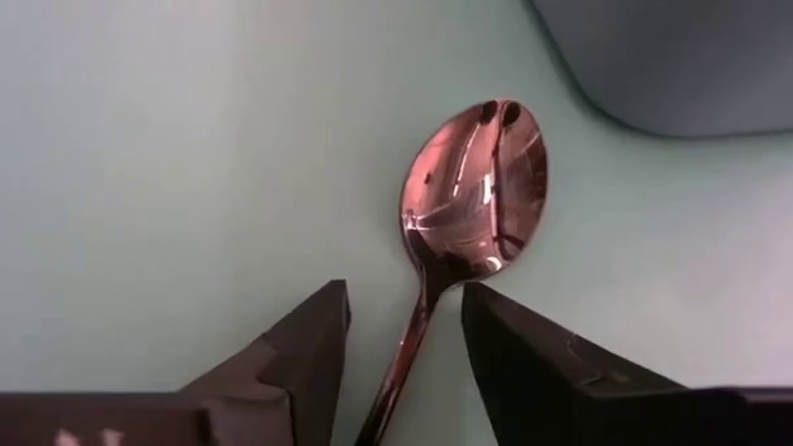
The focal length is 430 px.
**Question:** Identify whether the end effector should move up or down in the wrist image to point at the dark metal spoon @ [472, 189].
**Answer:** up

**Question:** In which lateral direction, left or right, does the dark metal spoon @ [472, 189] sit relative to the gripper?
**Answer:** right

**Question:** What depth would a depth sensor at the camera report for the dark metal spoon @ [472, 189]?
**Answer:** about 11.2 centimeters

